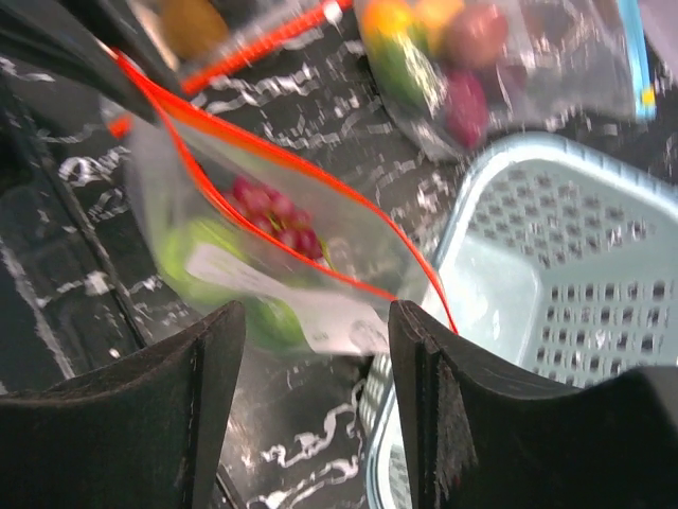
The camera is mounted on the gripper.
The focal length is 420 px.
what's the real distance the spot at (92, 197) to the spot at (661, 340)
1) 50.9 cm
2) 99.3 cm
1)
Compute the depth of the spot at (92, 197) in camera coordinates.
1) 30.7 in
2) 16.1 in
2)
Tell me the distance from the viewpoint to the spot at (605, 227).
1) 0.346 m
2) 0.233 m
1)
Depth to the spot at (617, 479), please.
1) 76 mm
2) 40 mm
2)
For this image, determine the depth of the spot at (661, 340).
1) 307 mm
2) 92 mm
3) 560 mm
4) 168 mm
1)
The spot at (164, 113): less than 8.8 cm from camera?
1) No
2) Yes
1)
